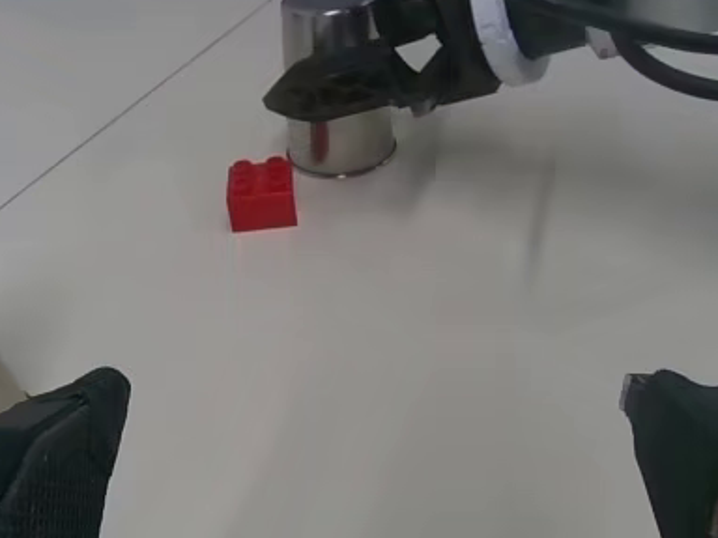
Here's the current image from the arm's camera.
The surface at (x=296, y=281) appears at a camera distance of 31.7 cm.
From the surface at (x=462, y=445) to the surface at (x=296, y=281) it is 11.3 cm.
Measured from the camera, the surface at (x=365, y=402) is 25.6 cm away.
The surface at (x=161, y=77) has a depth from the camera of 49.9 cm.
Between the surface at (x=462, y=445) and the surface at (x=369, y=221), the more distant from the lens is the surface at (x=369, y=221).
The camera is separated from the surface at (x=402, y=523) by 21.5 cm.
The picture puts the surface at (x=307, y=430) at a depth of 24.8 cm.
